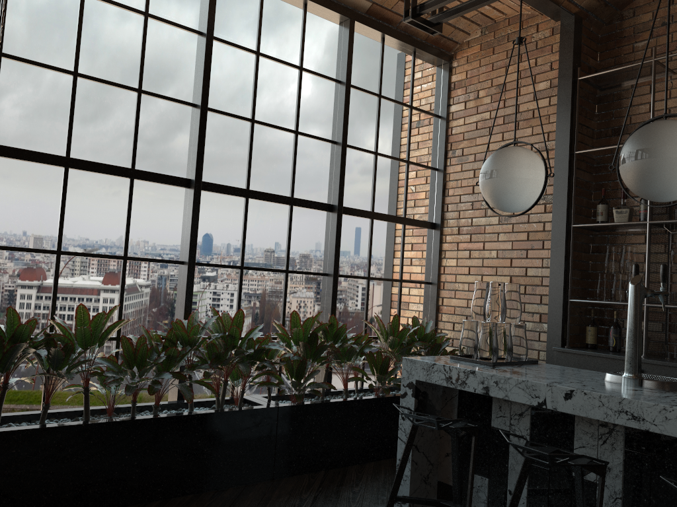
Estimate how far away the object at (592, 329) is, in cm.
446.7
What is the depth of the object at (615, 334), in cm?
429.8
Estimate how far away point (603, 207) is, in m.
4.469
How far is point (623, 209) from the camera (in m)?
4.283
